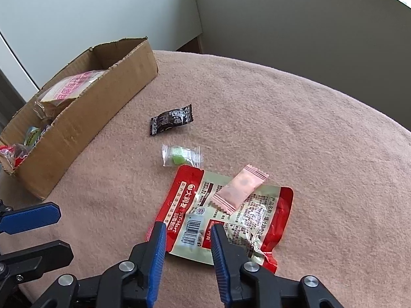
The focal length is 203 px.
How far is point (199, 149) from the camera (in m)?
0.190
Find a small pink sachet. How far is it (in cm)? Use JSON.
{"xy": [240, 187], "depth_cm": 15.0}
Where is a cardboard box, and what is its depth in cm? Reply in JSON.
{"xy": [106, 101], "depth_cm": 22.2}
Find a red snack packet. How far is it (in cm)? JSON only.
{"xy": [227, 216], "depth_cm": 14.0}
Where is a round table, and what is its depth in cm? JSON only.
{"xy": [332, 127], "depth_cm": 17.0}
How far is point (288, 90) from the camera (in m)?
0.209
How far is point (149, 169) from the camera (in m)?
0.191
